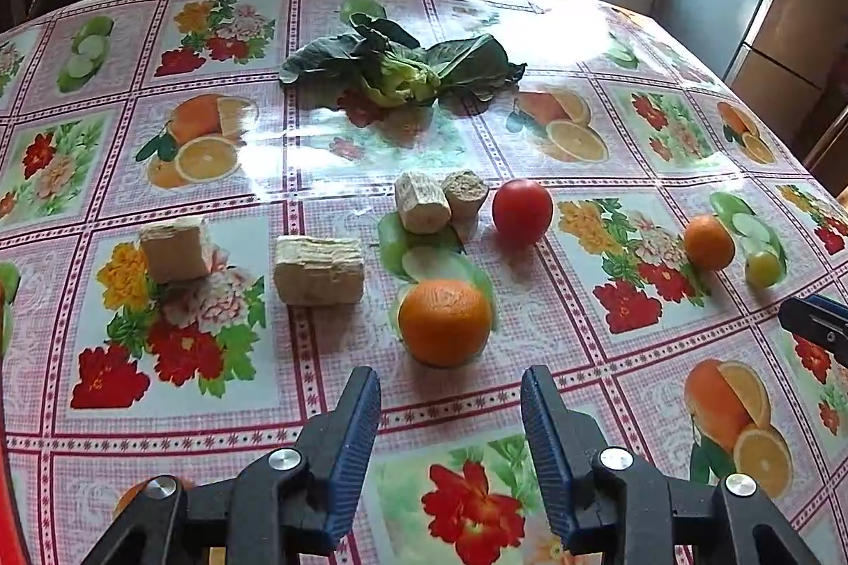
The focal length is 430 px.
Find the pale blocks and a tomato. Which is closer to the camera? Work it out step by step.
Pale blocks: pixel (317, 270), depth ≈ 15.9 cm
Tomato: pixel (521, 212), depth ≈ 20.3 cm
Depths: 15.9 < 20.3
Answer: pale blocks
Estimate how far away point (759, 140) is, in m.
0.365
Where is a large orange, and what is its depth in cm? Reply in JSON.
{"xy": [445, 322], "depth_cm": 15.1}
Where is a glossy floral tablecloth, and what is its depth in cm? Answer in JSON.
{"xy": [304, 389], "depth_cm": 15.2}
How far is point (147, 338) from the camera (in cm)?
14.7
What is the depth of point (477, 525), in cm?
13.1
